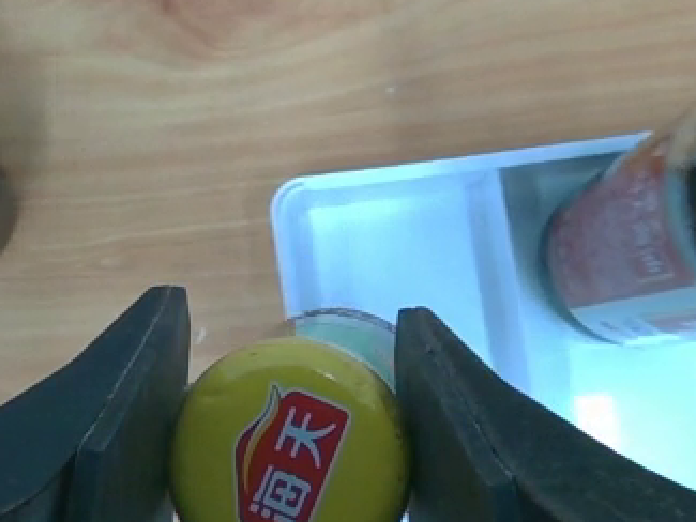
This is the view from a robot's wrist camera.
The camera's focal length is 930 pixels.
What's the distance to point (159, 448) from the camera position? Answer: It's about 109 millimetres away.
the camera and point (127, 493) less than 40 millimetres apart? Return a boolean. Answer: False
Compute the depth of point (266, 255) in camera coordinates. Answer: Its depth is about 372 millimetres.
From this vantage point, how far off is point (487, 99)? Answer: Close to 379 millimetres.
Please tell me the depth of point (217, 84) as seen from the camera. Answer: About 379 millimetres.
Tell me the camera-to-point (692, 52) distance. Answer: I'd say 380 millimetres.
